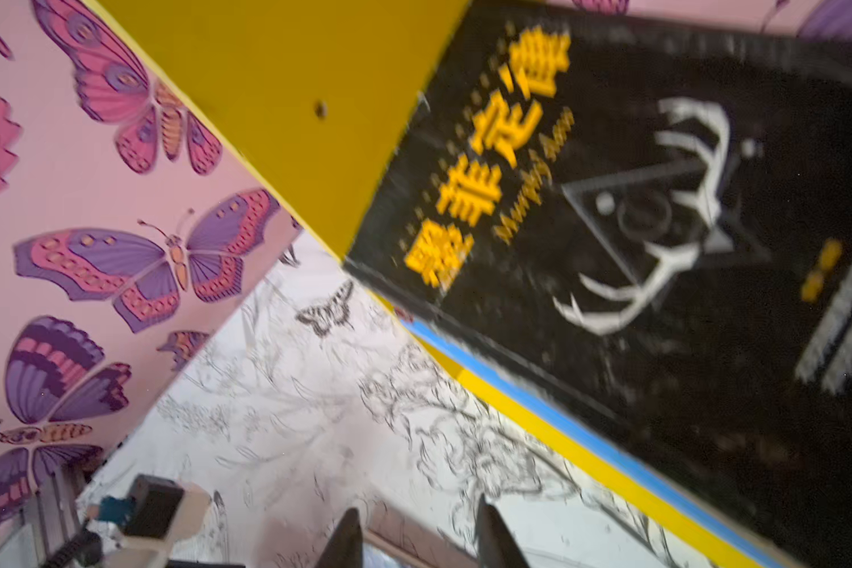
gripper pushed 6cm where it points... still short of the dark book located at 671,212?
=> Yes.
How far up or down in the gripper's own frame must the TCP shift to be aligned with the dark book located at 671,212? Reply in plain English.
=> You'd move 5.5cm up.
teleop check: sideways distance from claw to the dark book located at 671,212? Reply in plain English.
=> 9.3cm right or so.
